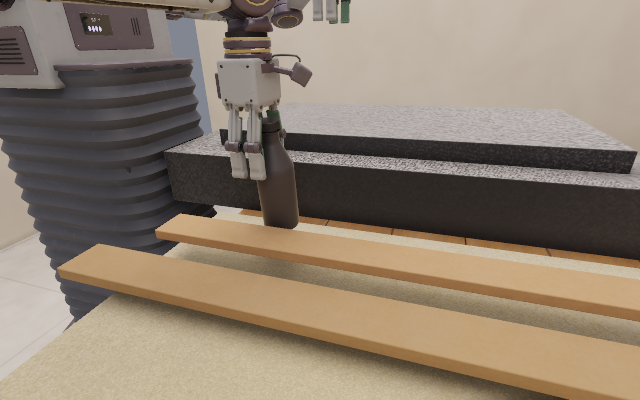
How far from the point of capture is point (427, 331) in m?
0.36

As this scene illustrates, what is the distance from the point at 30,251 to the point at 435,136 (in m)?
2.40

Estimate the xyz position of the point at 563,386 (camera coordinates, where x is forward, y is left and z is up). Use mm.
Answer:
(301, -218, -167)

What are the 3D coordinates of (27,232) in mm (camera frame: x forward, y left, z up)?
(2143, 1861, -207)

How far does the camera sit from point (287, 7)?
3.345 feet

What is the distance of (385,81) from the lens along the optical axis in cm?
192.3

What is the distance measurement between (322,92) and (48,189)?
156.7cm

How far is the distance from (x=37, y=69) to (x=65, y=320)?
1.29 metres

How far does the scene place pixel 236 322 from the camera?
1.400 feet

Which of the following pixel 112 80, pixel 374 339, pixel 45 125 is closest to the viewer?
pixel 374 339

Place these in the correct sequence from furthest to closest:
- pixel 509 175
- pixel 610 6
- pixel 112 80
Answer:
pixel 610 6, pixel 112 80, pixel 509 175

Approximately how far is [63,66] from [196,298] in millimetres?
525

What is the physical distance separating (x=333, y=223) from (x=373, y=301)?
0.943ft

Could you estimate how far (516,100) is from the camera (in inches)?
69.36

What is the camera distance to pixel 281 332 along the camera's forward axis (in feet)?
1.34

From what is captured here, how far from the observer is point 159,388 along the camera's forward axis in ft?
1.14

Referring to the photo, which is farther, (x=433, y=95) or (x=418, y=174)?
(x=433, y=95)

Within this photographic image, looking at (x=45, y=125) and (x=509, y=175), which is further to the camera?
(x=45, y=125)

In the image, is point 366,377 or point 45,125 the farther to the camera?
point 45,125

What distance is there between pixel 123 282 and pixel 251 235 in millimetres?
178

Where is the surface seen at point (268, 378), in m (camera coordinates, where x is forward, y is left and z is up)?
(0.353, 0.054, -0.187)

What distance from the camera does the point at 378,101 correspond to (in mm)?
1979

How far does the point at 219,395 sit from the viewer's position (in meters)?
0.34
